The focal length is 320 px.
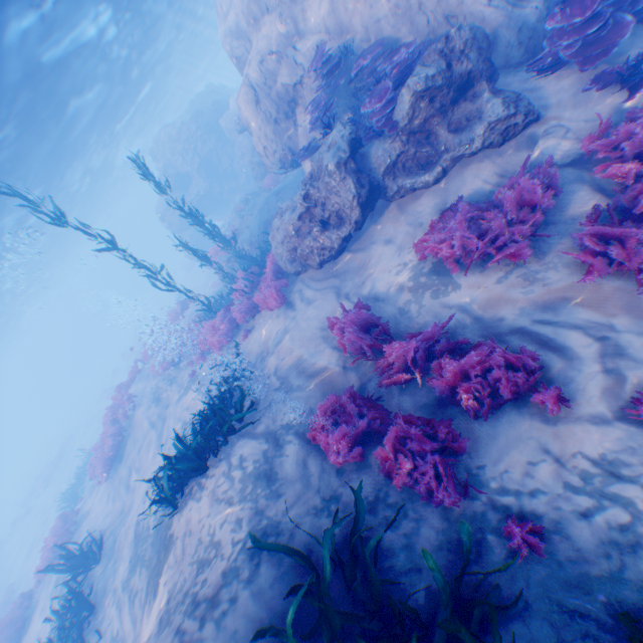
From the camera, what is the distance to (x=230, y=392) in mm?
8156

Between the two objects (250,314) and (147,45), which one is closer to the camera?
(250,314)

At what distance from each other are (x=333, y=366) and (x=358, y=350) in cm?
71

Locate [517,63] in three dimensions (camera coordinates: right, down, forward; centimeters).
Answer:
(436, -572, 714)

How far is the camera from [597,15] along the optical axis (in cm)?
563

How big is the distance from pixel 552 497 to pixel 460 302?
3.17 m

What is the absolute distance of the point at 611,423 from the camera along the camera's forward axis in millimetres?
3432

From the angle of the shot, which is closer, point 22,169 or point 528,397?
point 528,397

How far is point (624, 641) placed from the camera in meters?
2.50

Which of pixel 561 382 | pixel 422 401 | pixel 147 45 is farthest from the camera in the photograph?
pixel 147 45

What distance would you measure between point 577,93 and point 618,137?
1772 millimetres

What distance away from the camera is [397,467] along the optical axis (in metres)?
4.49

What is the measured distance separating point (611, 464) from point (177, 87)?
153ft

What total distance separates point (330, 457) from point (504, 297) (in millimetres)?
3772

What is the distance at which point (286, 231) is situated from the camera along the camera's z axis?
10.2 m

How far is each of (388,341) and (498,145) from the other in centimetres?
452

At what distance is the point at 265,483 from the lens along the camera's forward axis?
5.36 metres

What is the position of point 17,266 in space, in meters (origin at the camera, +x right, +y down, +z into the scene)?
(-27.16, -4.89, 28.73)

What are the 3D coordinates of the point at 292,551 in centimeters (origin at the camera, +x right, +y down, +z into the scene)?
(-34, 273, 383)

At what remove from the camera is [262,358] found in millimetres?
9023

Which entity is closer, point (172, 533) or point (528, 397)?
point (528, 397)

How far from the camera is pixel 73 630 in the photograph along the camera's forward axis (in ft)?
28.2

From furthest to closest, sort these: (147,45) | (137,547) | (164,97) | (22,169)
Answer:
(164,97)
(147,45)
(22,169)
(137,547)
